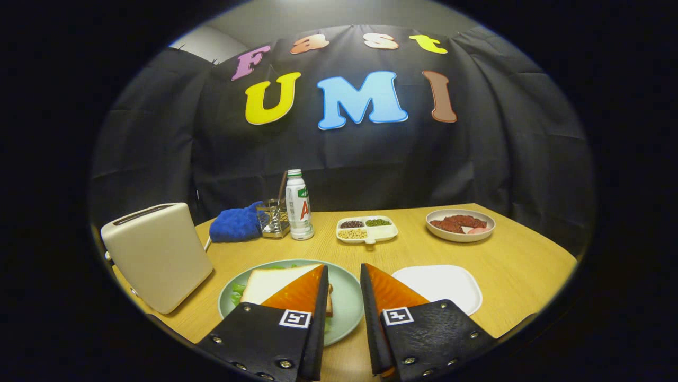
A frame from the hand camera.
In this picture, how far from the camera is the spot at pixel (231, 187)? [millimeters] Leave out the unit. 763
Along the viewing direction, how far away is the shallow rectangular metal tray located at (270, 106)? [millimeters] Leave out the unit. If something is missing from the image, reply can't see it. can't see it
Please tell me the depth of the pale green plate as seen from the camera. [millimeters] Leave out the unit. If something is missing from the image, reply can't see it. 202
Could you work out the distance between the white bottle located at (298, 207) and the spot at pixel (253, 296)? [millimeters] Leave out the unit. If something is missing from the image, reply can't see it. 294
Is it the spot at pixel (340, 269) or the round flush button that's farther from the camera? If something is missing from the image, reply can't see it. can't see it
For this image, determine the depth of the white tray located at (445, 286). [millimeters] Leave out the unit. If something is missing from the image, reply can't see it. 206
